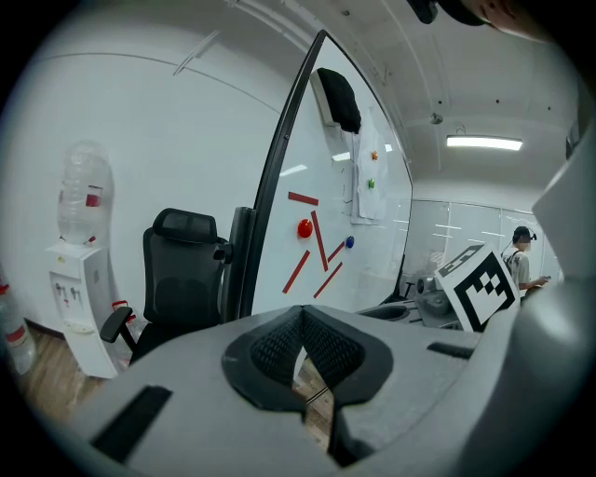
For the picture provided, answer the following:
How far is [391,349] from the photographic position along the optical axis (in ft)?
0.154

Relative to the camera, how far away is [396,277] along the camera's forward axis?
892 millimetres

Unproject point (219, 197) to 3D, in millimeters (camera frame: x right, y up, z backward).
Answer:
(-87, 44, -139)

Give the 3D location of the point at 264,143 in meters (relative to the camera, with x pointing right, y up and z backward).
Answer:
(-0.045, 0.121, -0.160)

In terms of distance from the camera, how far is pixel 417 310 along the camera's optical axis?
0.386 ft

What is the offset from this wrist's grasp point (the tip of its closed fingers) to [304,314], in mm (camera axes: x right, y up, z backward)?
(-4, -4, 13)

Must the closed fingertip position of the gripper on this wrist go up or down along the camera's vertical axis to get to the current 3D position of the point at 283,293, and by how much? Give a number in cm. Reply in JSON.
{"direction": "down", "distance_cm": 3.7}

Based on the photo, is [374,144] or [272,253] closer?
[272,253]

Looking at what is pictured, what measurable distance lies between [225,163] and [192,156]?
0.121ft

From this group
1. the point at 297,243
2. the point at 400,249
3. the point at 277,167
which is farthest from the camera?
the point at 400,249

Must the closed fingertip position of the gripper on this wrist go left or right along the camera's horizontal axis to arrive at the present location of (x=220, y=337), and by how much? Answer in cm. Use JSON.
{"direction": "left", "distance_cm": 4.9}

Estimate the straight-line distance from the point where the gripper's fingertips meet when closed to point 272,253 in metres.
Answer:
0.100

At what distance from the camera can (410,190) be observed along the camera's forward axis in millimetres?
872

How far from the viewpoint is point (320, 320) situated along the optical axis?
8.3cm

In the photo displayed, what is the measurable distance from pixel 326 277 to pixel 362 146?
0.342 m

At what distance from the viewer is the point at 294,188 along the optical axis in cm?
20.1

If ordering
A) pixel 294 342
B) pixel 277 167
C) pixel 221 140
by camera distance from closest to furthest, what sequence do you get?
pixel 294 342, pixel 221 140, pixel 277 167

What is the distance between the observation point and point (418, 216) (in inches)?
88.83

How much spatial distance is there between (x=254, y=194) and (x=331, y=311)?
0.151 m

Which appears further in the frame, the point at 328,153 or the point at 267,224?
the point at 328,153

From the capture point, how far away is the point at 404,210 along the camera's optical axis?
0.761 meters

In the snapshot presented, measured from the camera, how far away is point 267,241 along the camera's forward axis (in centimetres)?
18.6

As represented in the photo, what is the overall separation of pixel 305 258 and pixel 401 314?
162 mm

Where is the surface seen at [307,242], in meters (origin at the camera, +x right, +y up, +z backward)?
(0.015, -0.009, -0.235)

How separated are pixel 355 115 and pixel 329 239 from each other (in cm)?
24.2

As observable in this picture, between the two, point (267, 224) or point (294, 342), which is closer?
point (294, 342)

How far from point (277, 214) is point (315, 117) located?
0.189 meters
